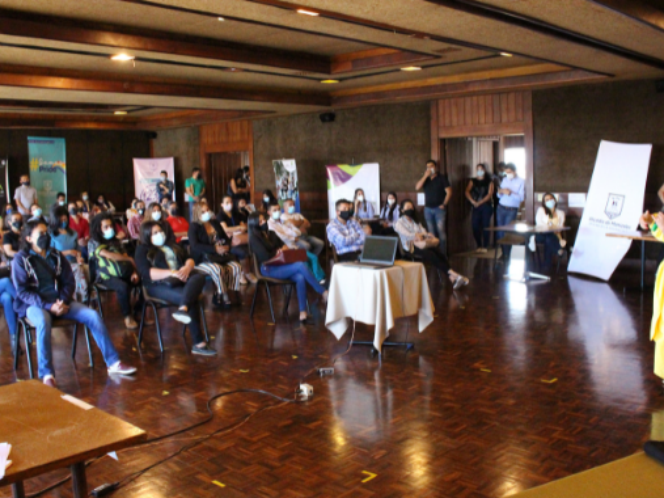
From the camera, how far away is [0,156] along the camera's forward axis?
15.6 meters

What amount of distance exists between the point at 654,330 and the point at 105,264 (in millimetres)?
5103

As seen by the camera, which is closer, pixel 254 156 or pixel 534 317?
pixel 534 317

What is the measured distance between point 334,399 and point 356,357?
3.61 ft

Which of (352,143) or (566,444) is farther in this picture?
(352,143)

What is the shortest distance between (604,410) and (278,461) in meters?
2.14

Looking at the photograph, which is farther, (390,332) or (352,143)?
(352,143)

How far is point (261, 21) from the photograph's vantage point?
5937 millimetres

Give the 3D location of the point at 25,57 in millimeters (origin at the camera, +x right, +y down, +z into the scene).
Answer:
(-3541, -2219, 7981)

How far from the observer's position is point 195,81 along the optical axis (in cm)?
1044

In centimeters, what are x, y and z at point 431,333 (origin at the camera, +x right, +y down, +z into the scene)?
(97, 82, 657)

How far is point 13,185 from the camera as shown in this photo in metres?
15.8

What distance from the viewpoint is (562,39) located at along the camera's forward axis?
6.48 m

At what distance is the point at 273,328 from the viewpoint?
7043 millimetres

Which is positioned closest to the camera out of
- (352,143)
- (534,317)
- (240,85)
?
(534,317)

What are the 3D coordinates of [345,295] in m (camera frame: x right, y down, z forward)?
(0.12, 0.41, 5.93)

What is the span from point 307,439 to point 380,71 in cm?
685

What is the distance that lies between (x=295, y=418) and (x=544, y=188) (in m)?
7.83

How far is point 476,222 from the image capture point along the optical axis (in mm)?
12064

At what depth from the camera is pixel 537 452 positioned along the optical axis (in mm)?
3731

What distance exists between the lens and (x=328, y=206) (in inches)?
567

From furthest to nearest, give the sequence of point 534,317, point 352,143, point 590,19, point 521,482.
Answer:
1. point 352,143
2. point 534,317
3. point 590,19
4. point 521,482

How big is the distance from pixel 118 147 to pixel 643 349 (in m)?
14.5
